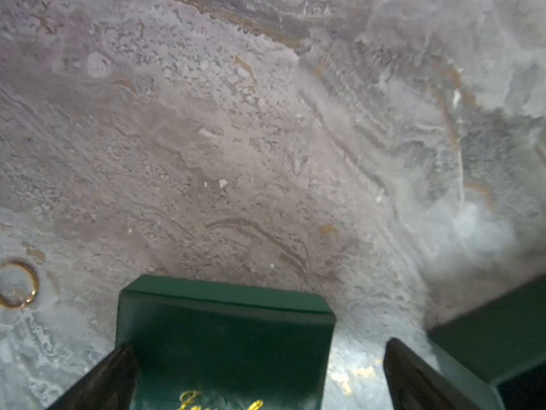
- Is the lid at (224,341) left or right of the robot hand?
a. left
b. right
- a.
